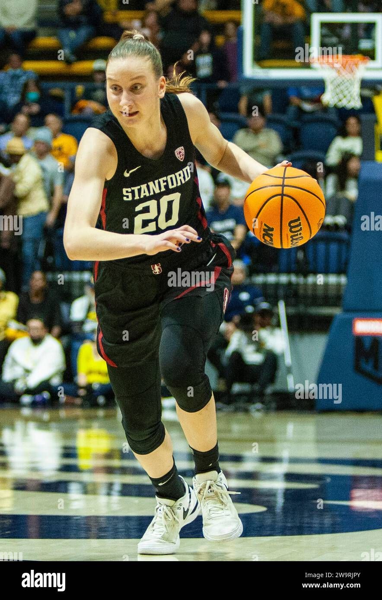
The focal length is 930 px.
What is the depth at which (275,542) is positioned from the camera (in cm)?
414

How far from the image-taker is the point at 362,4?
39.0ft

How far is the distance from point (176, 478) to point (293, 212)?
4.39ft

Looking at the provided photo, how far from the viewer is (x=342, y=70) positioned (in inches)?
412

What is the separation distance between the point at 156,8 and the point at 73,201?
12.8 m

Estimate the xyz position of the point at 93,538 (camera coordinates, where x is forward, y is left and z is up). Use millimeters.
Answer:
(4297, 450, -1106)

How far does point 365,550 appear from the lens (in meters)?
3.91

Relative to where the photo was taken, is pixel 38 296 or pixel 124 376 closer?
pixel 124 376

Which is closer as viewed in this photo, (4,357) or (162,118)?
(162,118)

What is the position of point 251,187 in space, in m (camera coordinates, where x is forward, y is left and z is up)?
(4.24, -0.28, 0.52)

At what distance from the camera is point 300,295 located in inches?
471

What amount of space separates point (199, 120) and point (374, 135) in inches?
263

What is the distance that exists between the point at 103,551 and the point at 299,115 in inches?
433

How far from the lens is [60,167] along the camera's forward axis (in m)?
12.6

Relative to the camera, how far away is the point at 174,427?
9492 millimetres

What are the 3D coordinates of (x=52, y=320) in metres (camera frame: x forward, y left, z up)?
(11.83, 1.76, -0.26)

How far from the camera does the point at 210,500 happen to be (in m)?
4.14

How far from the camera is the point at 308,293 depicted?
11984mm

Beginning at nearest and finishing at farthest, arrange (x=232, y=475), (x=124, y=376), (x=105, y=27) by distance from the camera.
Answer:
(x=124, y=376), (x=232, y=475), (x=105, y=27)

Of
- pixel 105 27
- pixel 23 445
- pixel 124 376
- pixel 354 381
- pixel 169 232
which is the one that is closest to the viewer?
pixel 169 232

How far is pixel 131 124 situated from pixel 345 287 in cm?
693

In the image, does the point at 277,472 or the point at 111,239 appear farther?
the point at 277,472

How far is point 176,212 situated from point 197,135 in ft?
1.42
